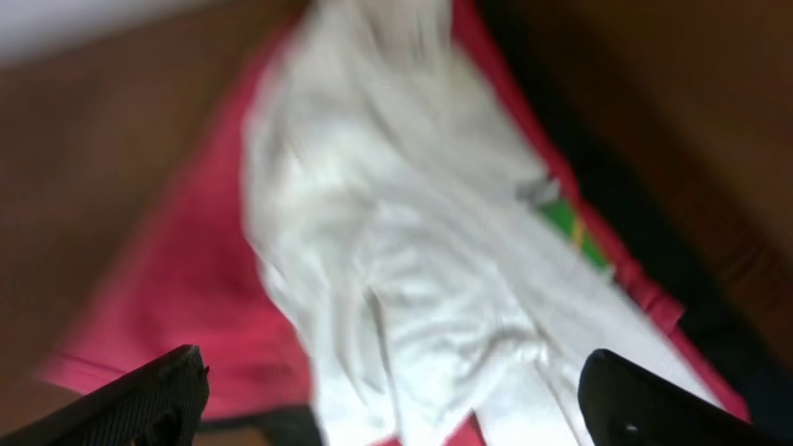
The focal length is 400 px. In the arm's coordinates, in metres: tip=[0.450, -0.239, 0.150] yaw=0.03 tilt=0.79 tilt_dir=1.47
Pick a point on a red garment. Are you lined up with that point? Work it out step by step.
Red garment: at (180, 296)
Spot straight below the gripper: (361, 368)
Offset right in the image ≈ -0.106 m
Offset up in the image ≈ 0.038 m
Image right, in the arm's axes = (cos(yaw), sin(yaw)) = (cos(0.03), sin(0.03)) = (1.000, 0.030)
Image up, in the arm's axes = (-sin(yaw), cos(yaw)) = (-0.030, 1.000)
Move = offset right * image right + offset up * image up = -0.106 * (1.000, 0.030) + 0.038 * (-0.030, 1.000) = (-0.107, 0.035) m
Goal = tip + move = (0.450, -0.239) + (-0.107, 0.035) = (0.343, -0.204) m
Distance to move = sqrt((-0.107)^2 + 0.035^2) = 0.113 m
Lined up (within 0.02 m)? 0.113 >= 0.02, so no
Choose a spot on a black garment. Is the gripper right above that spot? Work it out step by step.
Black garment: at (720, 333)
Spot straight below the gripper: (361, 368)
Offset right in the image ≈ 0.249 m
Offset up in the image ≈ 0.023 m
Image right, in the arm's axes = (cos(yaw), sin(yaw)) = (cos(0.03), sin(0.03)) = (1.000, 0.030)
Image up, in the arm's axes = (-sin(yaw), cos(yaw)) = (-0.030, 1.000)
Move = offset right * image right + offset up * image up = 0.249 * (1.000, 0.030) + 0.023 * (-0.030, 1.000) = (0.248, 0.030) m
Goal = tip + move = (0.450, -0.239) + (0.248, 0.030) = (0.698, -0.209) m
Distance to move = sqrt(0.248^2 + 0.030^2) = 0.250 m
Lined up (within 0.02 m)? 0.250 >= 0.02, so no
